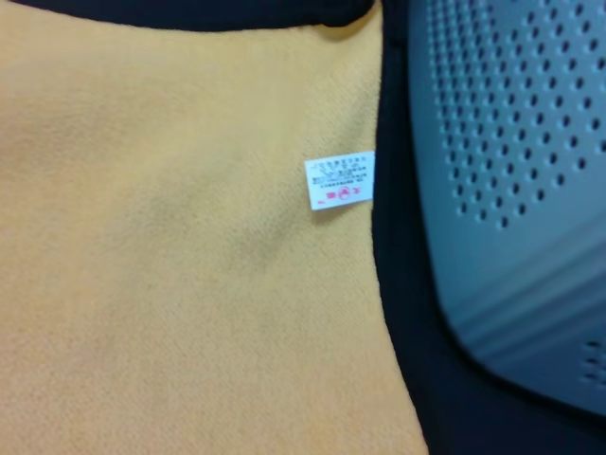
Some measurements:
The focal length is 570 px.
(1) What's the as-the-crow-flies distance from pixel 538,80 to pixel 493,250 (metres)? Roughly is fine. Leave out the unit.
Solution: 0.07
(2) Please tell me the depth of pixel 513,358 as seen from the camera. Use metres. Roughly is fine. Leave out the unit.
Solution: 0.22
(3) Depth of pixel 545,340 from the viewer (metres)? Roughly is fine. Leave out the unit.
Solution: 0.21
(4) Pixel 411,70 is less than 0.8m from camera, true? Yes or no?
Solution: Yes.
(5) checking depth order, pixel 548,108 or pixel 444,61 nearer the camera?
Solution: pixel 548,108
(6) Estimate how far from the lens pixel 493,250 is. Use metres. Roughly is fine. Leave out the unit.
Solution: 0.23
